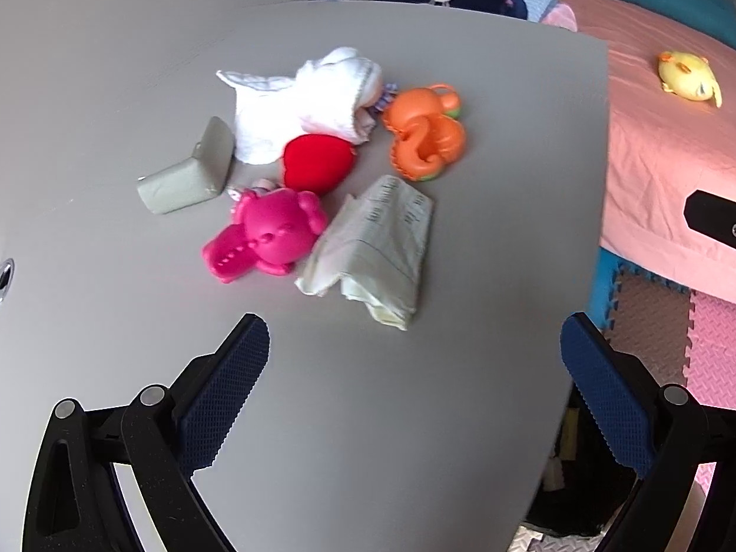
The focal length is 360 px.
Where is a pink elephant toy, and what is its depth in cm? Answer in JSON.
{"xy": [265, 233], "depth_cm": 15.8}
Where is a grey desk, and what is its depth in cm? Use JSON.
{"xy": [170, 292], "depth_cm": 17.7}
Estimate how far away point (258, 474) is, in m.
0.121
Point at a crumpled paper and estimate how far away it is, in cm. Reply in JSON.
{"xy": [370, 251], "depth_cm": 15.6}
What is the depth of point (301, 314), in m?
0.170
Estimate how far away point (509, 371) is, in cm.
15.0
